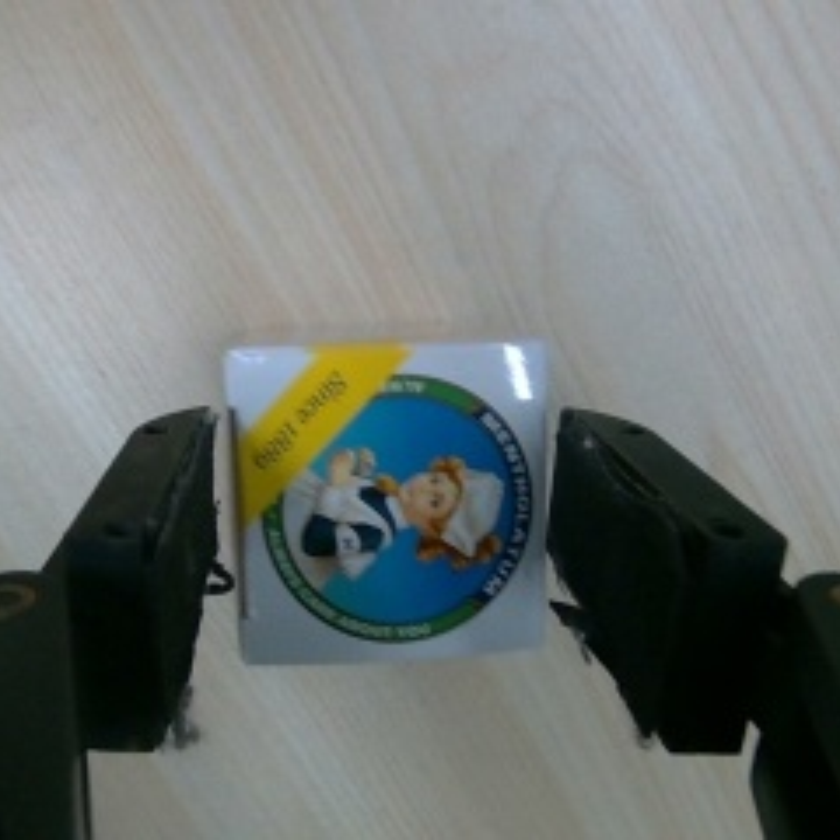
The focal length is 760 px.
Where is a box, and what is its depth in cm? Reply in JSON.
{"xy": [386, 449], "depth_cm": 10.1}
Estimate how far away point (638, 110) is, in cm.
15.8
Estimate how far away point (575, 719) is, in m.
0.180
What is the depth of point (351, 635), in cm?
10.5
